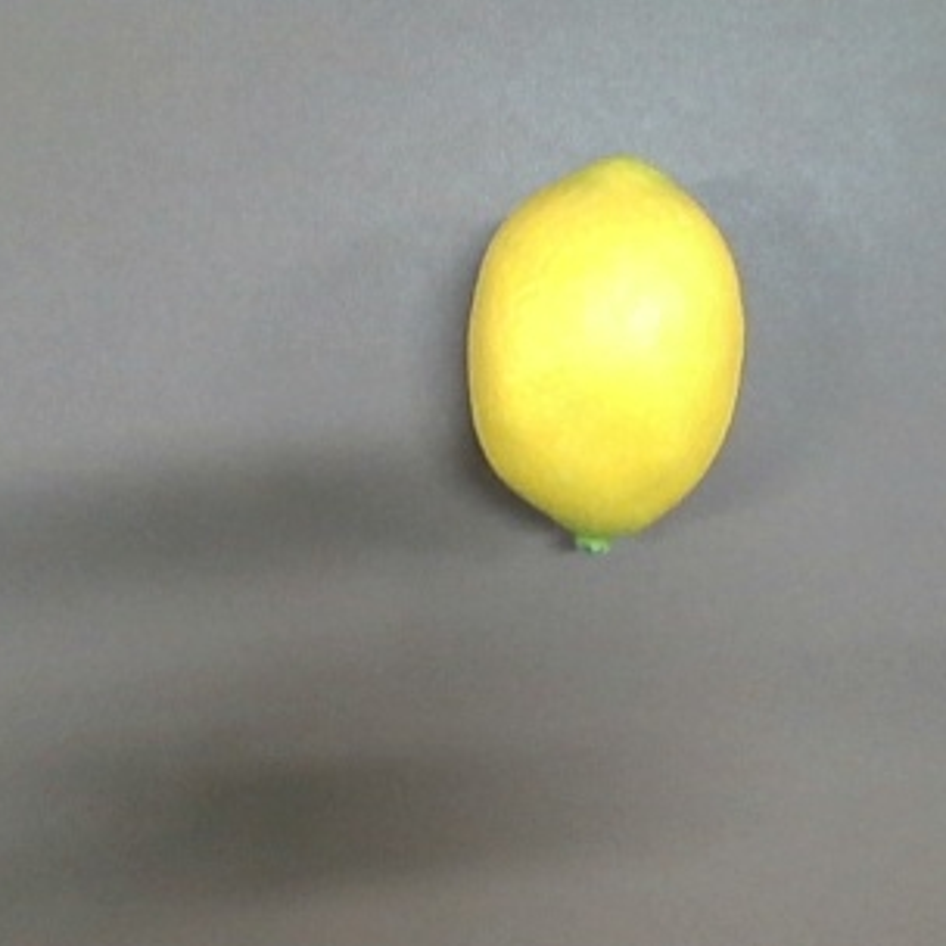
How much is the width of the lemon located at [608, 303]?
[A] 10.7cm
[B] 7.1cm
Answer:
[B] 7.1cm
